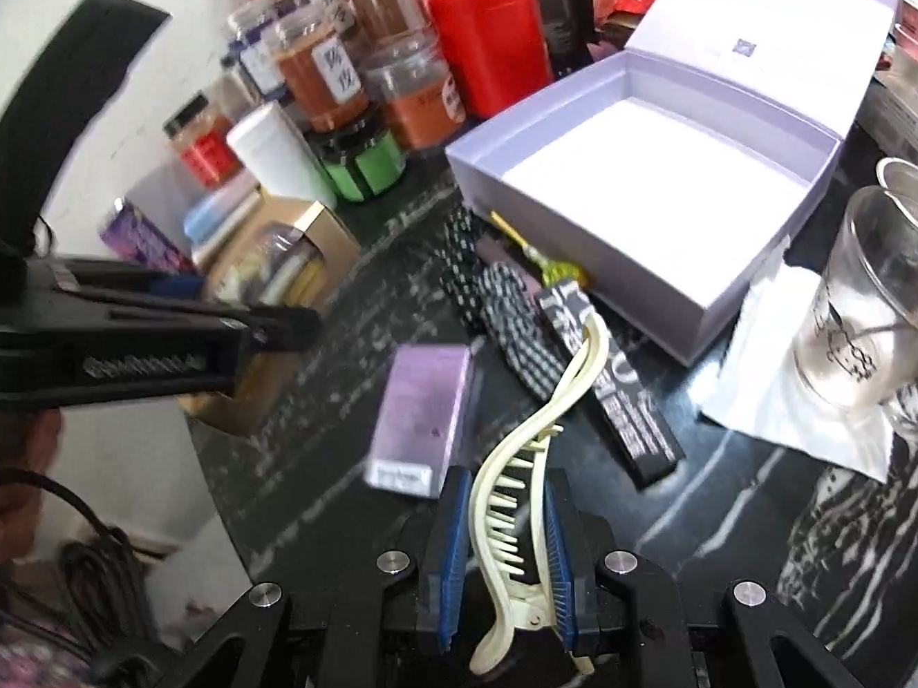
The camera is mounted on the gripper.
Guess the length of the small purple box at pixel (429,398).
Roughly 9.1 cm at its longest.

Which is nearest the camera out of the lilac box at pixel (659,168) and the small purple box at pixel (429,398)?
The small purple box is closest.

